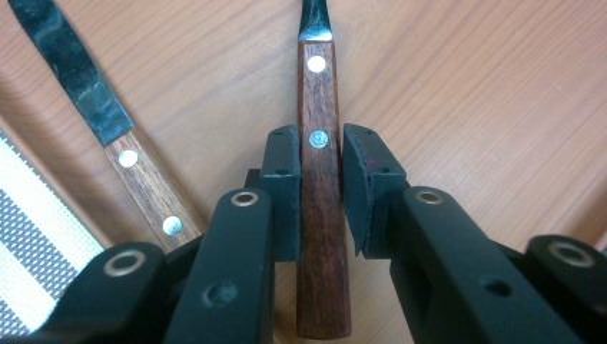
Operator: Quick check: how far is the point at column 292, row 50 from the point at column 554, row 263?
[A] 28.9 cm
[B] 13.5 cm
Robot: B
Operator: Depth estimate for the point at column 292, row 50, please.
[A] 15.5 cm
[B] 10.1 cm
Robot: A
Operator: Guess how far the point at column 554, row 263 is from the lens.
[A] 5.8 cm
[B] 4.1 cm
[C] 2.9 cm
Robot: A
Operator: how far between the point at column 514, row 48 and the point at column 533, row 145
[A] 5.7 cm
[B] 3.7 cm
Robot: A
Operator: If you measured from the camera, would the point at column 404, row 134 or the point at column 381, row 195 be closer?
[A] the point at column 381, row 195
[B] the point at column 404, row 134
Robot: A
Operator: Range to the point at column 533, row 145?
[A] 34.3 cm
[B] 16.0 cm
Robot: B
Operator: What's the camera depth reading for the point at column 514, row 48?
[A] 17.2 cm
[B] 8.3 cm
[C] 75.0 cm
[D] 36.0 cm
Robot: A
